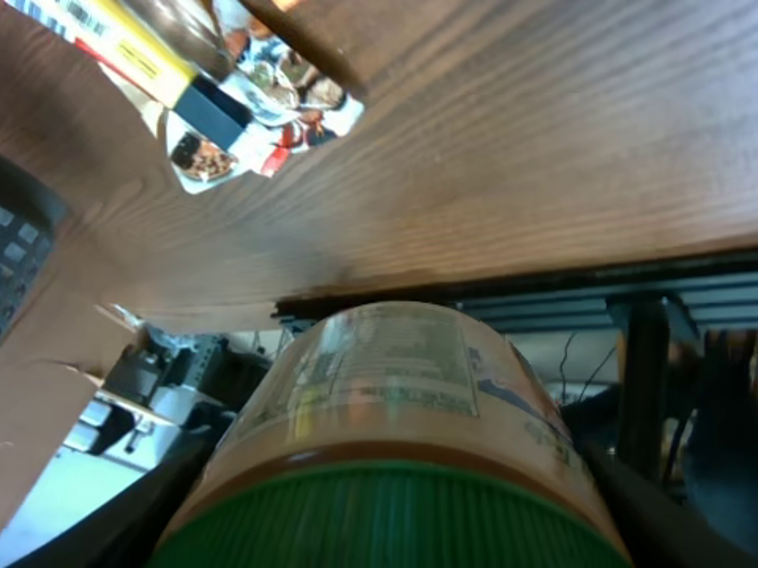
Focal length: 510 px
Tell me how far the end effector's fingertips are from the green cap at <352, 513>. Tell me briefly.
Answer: Straight-line range from the fingertips to the green cap at <352, 513>: 3.8cm.
